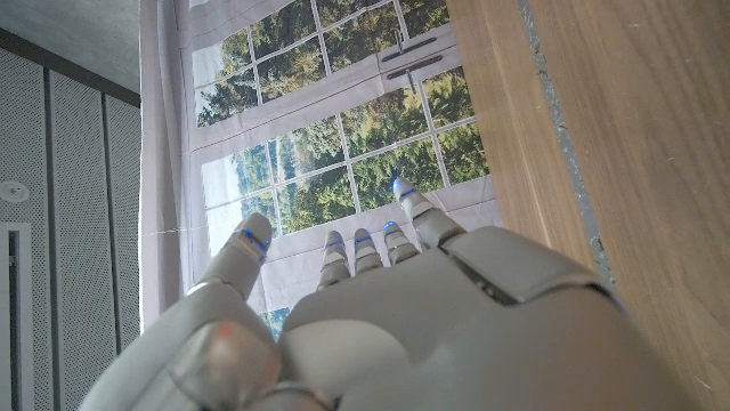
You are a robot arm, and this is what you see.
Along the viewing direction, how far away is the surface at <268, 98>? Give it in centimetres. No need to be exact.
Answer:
Looks like 67 cm.
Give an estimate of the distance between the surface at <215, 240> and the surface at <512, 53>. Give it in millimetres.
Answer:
Around 693 mm.
